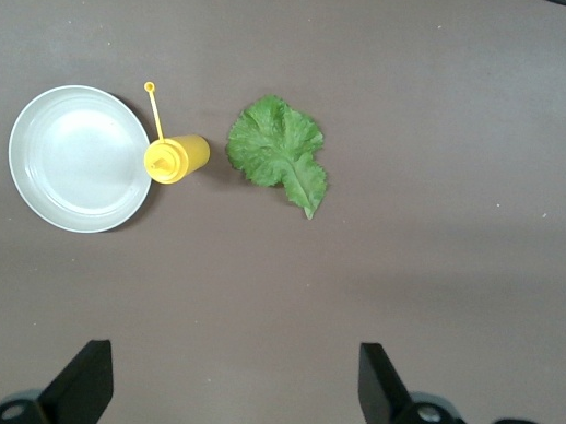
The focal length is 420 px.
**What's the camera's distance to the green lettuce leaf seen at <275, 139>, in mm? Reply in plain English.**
The range from the camera to the green lettuce leaf seen at <275, 139> is 560 millimetres.

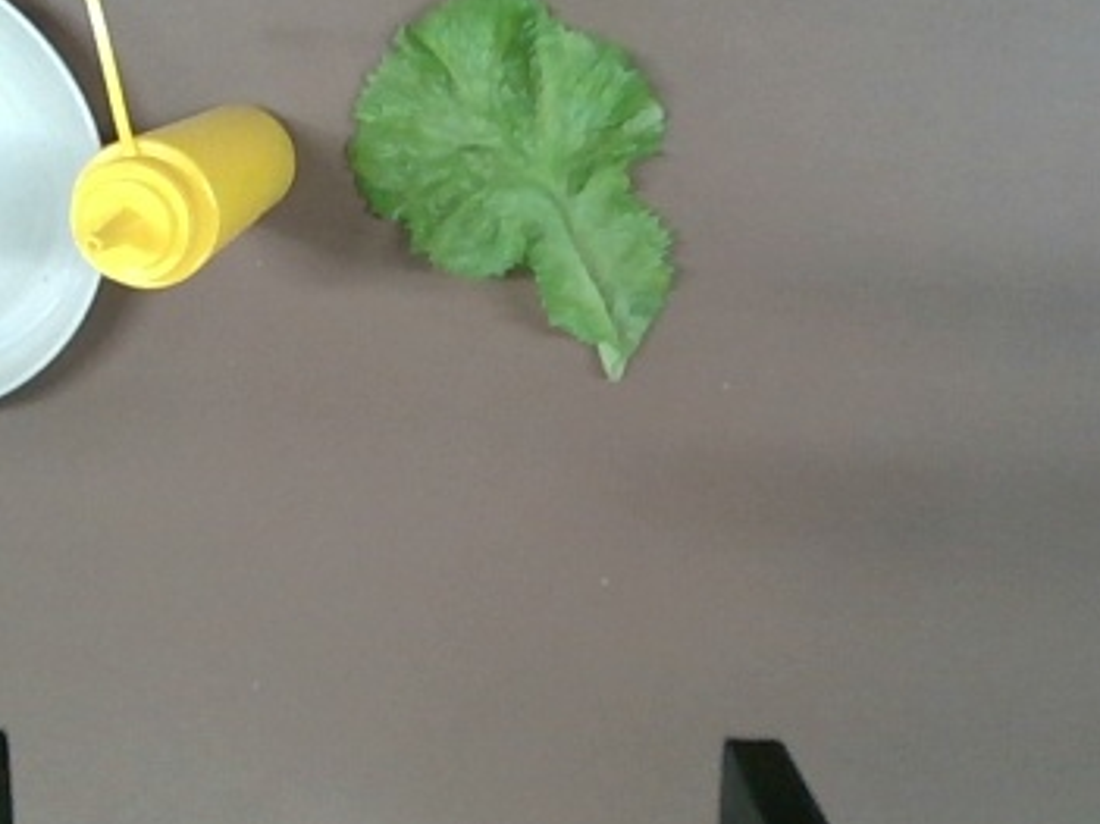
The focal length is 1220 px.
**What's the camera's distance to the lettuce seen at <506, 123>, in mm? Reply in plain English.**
The range from the camera to the lettuce seen at <506, 123> is 492 millimetres.

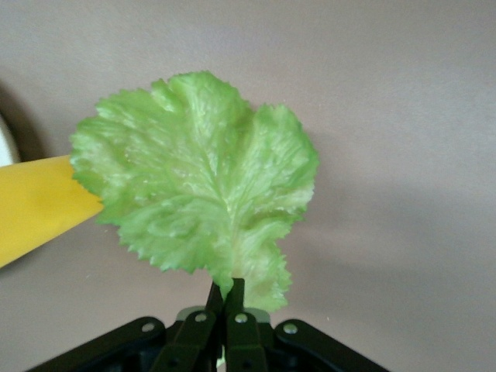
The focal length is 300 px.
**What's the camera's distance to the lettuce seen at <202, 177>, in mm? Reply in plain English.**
The range from the camera to the lettuce seen at <202, 177> is 143 millimetres.

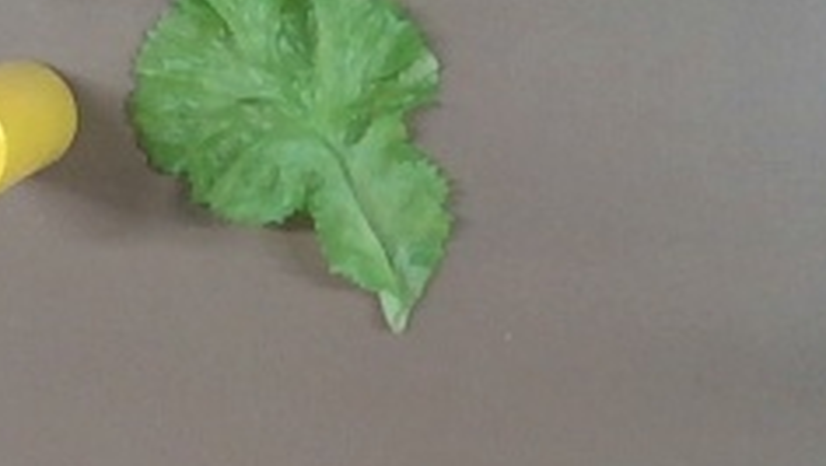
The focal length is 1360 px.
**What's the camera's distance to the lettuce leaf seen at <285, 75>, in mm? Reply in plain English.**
The range from the camera to the lettuce leaf seen at <285, 75> is 560 millimetres.

